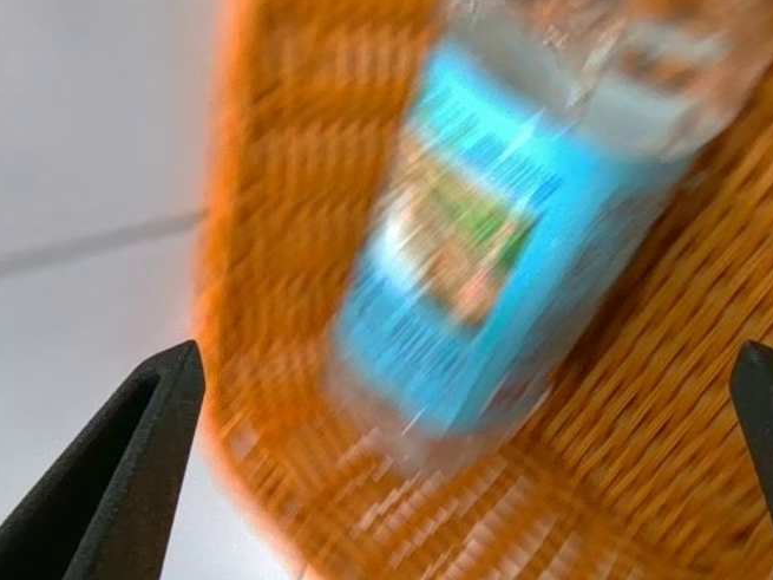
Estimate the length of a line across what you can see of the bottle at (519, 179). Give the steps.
Real span ≈ 6.0 cm
Endpoints: (412, 106), (630, 255)
Apparent span = √((630 − 412)² + (255 − 106)²) = 264 px
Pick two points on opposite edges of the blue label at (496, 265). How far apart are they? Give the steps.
Real span ≈ 5.7 cm
Endpoints: (381, 209), (593, 312)
Apparent span = √((593 − 381)² + (312 − 209)²) = 236 px
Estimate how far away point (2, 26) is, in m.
0.155
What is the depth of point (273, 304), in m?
0.232
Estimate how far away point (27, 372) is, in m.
0.216
